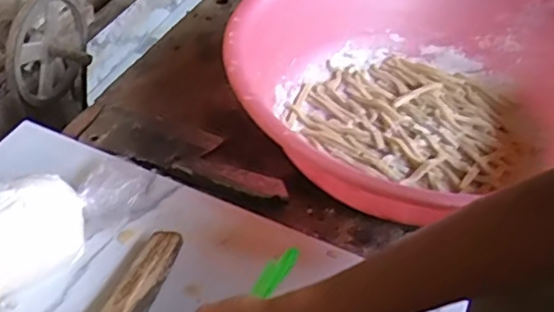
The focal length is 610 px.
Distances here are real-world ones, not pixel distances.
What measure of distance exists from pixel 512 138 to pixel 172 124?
0.388 metres

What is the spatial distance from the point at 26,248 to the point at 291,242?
238 millimetres

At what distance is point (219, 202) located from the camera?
0.604 m

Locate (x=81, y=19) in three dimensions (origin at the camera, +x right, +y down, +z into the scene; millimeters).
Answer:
(-347, -241, 1051)

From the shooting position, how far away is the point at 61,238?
0.526 m

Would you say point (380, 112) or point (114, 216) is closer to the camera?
point (114, 216)

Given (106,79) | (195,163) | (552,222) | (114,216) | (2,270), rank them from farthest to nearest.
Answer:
(106,79) → (195,163) → (114,216) → (2,270) → (552,222)

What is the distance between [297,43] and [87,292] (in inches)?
15.35

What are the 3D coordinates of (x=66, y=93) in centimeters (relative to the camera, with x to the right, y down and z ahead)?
(-42.0, -12.4, 118.6)

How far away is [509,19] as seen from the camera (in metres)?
0.755

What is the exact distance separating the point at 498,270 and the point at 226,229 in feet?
0.866

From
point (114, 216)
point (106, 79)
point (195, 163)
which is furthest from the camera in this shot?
point (106, 79)

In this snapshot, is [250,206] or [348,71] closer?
[250,206]

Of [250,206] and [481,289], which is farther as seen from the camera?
[250,206]

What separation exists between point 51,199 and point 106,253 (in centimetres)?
7.4

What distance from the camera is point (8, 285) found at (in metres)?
0.498

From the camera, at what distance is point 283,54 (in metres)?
0.732

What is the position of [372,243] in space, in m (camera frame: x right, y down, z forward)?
(0.092, 0.085, 0.603)

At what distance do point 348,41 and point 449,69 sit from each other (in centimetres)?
13.5

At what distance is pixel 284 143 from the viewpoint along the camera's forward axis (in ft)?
1.744

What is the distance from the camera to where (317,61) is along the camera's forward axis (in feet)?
2.539

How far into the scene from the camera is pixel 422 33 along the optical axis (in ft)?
2.622

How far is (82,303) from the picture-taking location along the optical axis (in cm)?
51.4
